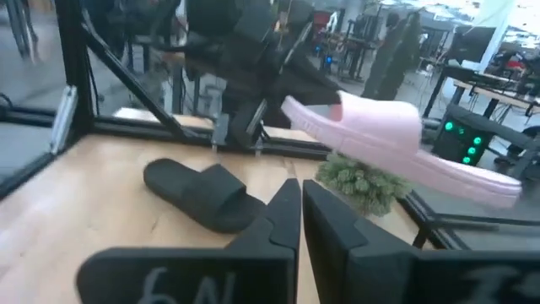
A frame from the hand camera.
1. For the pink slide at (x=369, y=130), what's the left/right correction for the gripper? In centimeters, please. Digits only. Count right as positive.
8.4
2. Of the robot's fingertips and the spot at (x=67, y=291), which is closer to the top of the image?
The robot's fingertips
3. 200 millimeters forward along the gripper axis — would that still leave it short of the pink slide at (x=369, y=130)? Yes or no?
No
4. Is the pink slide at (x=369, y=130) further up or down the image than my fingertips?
Up
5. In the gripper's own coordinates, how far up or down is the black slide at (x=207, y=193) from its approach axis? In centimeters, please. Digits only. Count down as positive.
16.0
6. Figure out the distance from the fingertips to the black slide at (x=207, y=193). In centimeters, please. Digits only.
34.4
